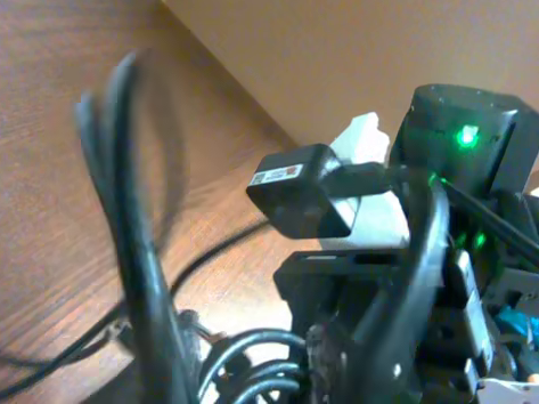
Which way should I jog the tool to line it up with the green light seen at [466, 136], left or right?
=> right
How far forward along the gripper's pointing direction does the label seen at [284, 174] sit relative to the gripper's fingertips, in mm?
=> 82mm
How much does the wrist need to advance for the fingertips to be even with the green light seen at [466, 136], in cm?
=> 12.0cm
